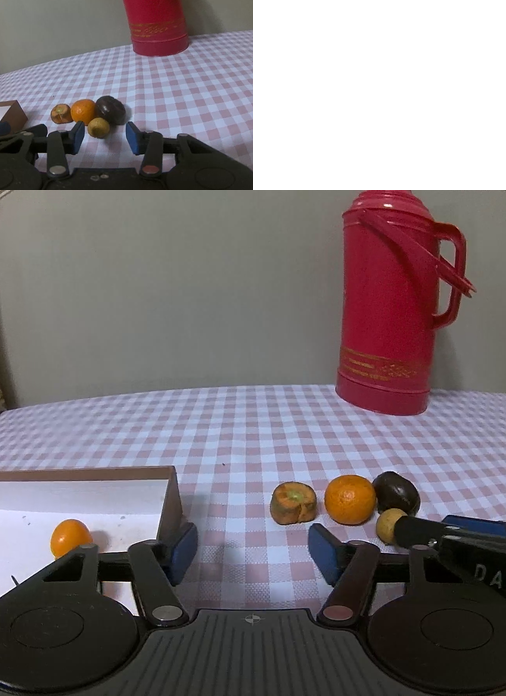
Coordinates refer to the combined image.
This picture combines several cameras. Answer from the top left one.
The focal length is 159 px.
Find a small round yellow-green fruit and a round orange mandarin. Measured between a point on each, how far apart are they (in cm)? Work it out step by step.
Small round yellow-green fruit: at (98, 127), depth ≈ 18.1 cm
Round orange mandarin: at (83, 113), depth ≈ 20.3 cm
Gap across the image ≈ 2.5 cm
Depth gap = 20.3 - 18.1 = 2.2 cm
Straight-line distance = √(gap across the image² + depth gap²) = √(2.5² + 2.2²) = 3.3 cm
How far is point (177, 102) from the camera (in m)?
0.205
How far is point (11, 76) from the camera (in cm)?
53.3
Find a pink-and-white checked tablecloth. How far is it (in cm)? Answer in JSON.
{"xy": [193, 91], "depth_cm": 21.2}
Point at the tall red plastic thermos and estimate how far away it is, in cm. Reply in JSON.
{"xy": [153, 6], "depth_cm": 28.6}
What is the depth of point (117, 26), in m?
0.461
